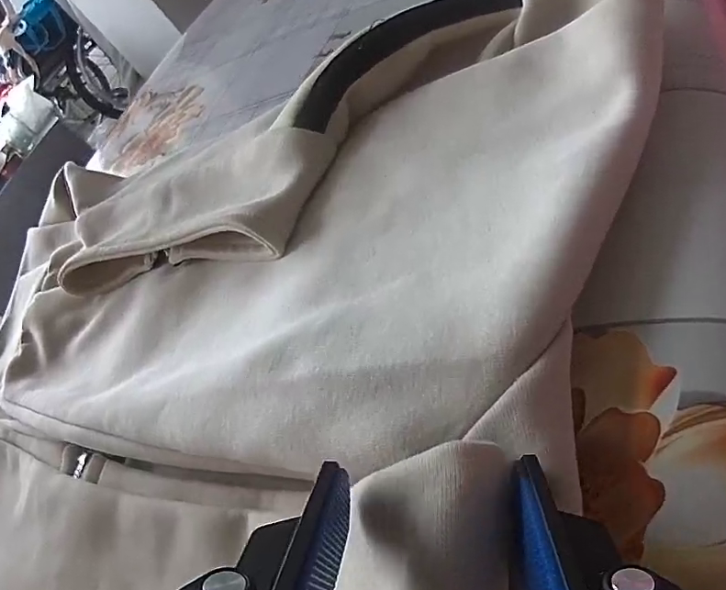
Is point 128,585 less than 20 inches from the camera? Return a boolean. True
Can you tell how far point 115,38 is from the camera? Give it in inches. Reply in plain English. 64.5 inches from the camera.
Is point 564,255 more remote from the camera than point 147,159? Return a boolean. False
